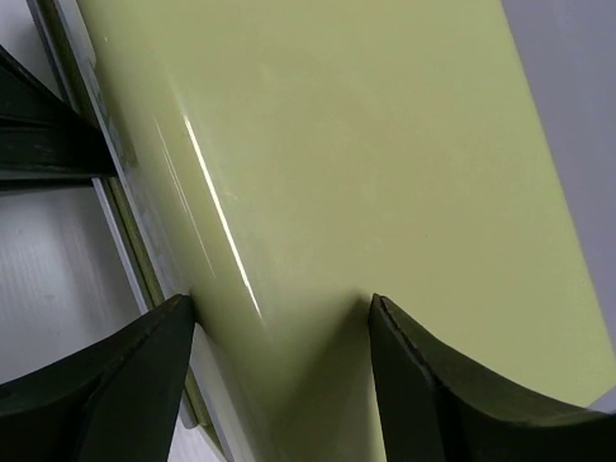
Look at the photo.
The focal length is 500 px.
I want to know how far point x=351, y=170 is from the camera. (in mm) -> Close to 152 mm.
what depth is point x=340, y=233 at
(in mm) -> Its depth is about 148 mm.
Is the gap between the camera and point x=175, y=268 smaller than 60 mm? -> no
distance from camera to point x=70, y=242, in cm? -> Estimated at 30.7 cm.
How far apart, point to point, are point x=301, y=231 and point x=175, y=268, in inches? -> Roughly 1.5 in in a straight line.
